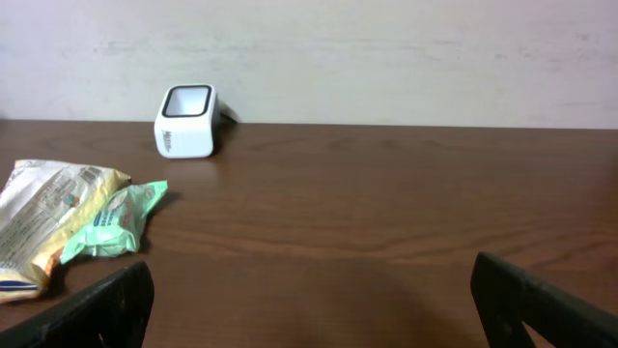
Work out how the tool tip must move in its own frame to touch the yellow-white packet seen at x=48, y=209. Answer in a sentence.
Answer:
In gripper coordinates, the offset from the fingertips to the yellow-white packet seen at x=48, y=209 is 26.5 cm to the left, 9.5 cm down and 20.0 cm forward.
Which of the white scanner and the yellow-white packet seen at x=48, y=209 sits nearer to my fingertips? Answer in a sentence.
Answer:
Relative to the fingertips, the closer of the white scanner and the yellow-white packet seen at x=48, y=209 is the yellow-white packet.
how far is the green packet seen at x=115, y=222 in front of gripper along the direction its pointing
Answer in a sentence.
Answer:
Measured along the approach axis, the fingertips are short of the green packet seen at x=115, y=222 by 19.0 cm.
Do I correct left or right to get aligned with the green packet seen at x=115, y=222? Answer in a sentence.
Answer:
Aligning the TCP with the green packet seen at x=115, y=222 requires a shift to the left.
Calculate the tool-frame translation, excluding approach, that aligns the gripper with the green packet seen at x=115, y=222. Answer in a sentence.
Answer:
To line the gripper up with the green packet seen at x=115, y=222 in its own frame, it should move 19.3 cm to the left and 10.4 cm down.
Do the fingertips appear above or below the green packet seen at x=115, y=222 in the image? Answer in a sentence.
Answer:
The fingertips appear below the green packet seen at x=115, y=222 in the image.
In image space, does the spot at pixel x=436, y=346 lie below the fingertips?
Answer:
Yes.
